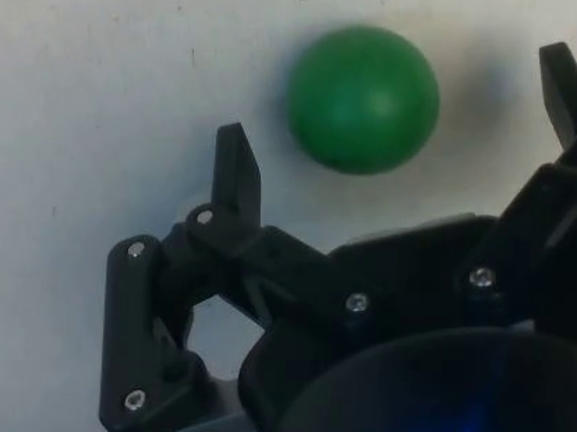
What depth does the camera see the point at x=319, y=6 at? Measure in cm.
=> Approx. 24.8 centimeters.
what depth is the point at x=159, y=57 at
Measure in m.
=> Approx. 0.255 meters.
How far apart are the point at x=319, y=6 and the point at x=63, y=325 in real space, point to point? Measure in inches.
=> Approx. 6.1 inches.
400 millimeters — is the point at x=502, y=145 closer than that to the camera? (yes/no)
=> Yes.
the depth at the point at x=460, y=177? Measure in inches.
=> Approx. 11.2 inches.
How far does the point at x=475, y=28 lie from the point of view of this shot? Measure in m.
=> Approx. 0.254 meters.
